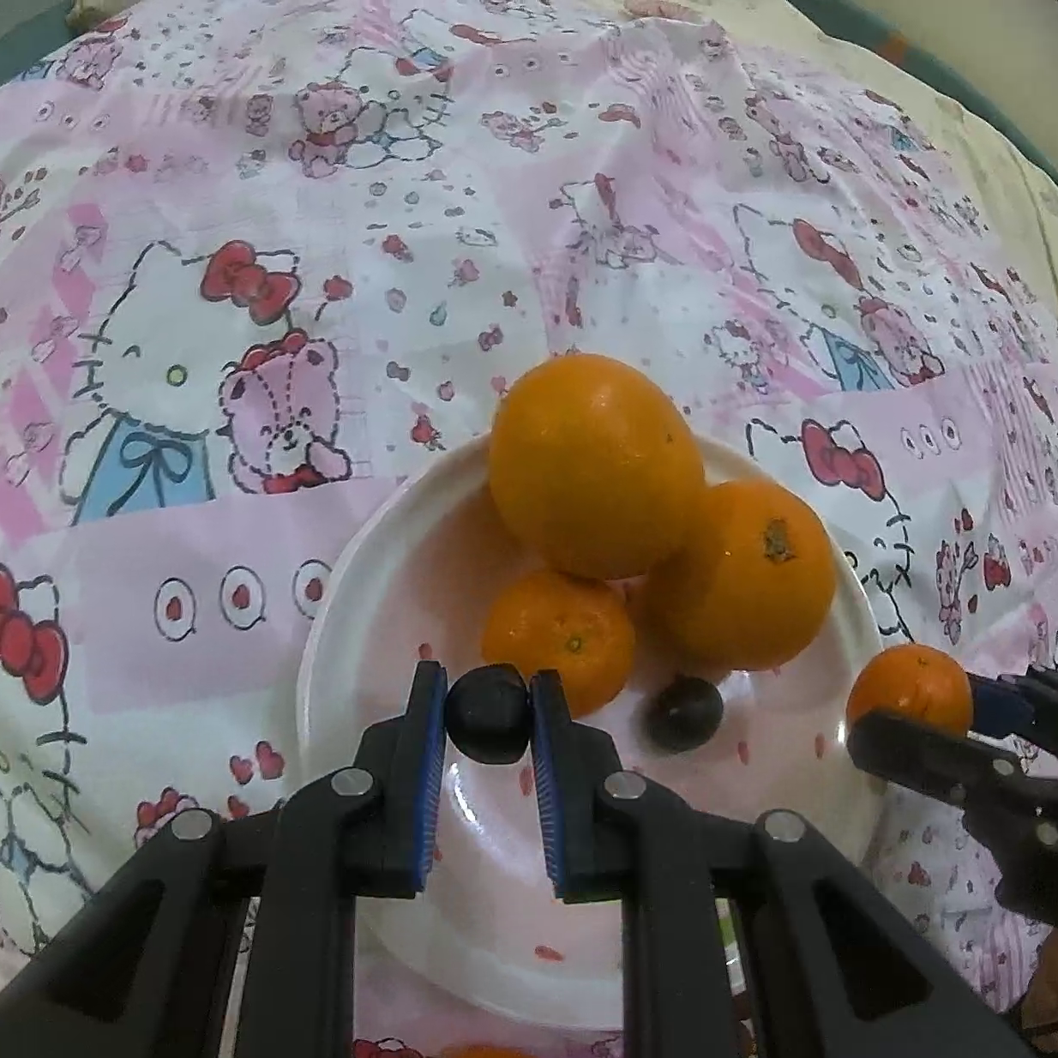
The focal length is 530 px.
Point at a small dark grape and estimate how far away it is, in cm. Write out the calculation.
Location: (487, 714)
Endpoints: (489, 665), (489, 765)
Apparent span = 765 - 665 = 100 px
Actual span ~ 2.3 cm
Depth = focal length * actual span / apparent span = 530 * 2.3 / 100 = 12.2 cm
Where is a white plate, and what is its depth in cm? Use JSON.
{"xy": [345, 635], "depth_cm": 14.1}
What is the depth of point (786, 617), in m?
0.135
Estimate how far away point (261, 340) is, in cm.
17.1
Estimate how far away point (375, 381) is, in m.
0.175
